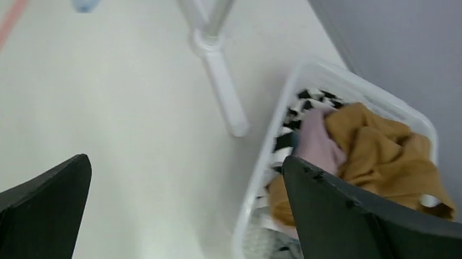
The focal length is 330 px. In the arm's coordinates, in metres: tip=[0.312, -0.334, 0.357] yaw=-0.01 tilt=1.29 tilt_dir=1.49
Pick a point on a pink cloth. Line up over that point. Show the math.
Pink cloth: at (316, 148)
Spot straight below the gripper: (127, 234)
Offset right in the image ≈ 0.220 m
Offset up in the image ≈ 0.101 m
Image right, in the arm's axes = (cos(yaw), sin(yaw)) = (cos(-0.01), sin(-0.01)) = (1.000, -0.010)
Image up, in the arm's axes = (-sin(yaw), cos(yaw)) = (0.010, 1.000)
Move = offset right × image right + offset up × image up = 0.220 × (1.000, -0.010) + 0.101 × (0.010, 1.000) = (0.221, 0.099) m
Goal = tip + move = (0.312, -0.334) + (0.221, 0.099) = (0.533, -0.235) m
Length of the move = √(0.221² + 0.099²) = 0.242 m
Lined up to begin with (within 0.02 m)? 0.242 ≥ 0.02, so no
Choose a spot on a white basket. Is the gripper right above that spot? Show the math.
White basket: at (253, 243)
Spot straight below the gripper: (127, 234)
Offset right in the image ≈ 0.185 m
Offset up in the image ≈ -0.006 m
Image right, in the arm's axes = (cos(yaw), sin(yaw)) = (cos(-0.01), sin(-0.01)) = (1.000, -0.010)
Image up, in the arm's axes = (-sin(yaw), cos(yaw)) = (0.010, 1.000)
Move = offset right × image right + offset up × image up = 0.185 × (1.000, -0.010) + (-0.006) × (0.010, 1.000) = (0.185, -0.008) m
Goal = tip + move = (0.312, -0.334) + (0.185, -0.008) = (0.497, -0.342) m
Length of the move = √(0.185² + (-0.008)²) = 0.185 m
Lined up (within 0.02 m)? 0.185 ≥ 0.02, so no
